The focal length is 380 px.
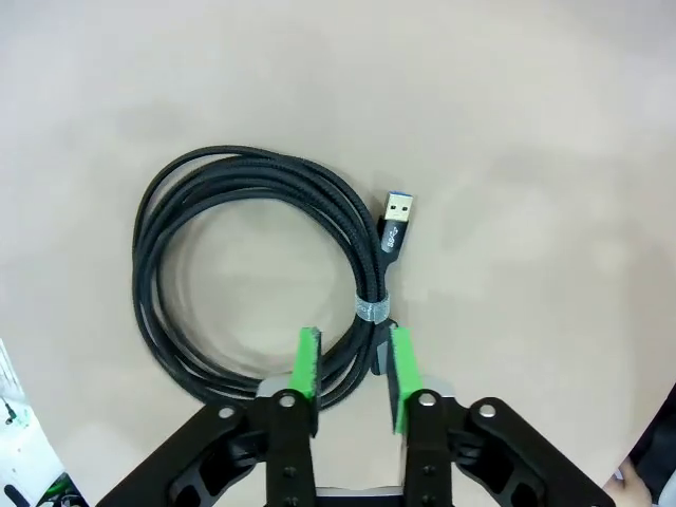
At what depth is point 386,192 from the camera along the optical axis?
175mm

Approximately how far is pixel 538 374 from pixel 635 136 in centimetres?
15.1

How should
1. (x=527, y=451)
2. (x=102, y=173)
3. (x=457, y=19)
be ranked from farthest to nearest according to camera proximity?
(x=102, y=173)
(x=457, y=19)
(x=527, y=451)

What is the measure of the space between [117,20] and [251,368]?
21.8 centimetres

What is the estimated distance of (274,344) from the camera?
214 millimetres

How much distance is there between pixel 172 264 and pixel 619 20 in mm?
278

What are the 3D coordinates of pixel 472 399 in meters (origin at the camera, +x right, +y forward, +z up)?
(0.083, 0.218, -0.086)

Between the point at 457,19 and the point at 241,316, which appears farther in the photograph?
the point at 241,316

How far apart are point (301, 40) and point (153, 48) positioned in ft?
0.255

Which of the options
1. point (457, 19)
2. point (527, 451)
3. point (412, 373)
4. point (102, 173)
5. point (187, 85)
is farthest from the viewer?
point (102, 173)

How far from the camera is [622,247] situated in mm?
171

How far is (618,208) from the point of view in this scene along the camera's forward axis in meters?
0.163

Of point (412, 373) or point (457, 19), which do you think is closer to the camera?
point (412, 373)

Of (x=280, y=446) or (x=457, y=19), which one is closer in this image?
(x=280, y=446)

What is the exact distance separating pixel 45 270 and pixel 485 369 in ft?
0.993

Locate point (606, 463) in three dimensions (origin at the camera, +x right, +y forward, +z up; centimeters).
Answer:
(23.4, 24.0, -17.6)

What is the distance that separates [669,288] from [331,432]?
0.245m

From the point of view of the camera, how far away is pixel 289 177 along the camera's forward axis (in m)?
0.166

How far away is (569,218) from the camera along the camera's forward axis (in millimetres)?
169

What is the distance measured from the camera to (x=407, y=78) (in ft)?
0.505

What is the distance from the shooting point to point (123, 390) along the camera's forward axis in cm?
24.9

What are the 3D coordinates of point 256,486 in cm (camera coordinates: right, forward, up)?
(-7.1, 27.5, -18.8)

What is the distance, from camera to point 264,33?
150 mm
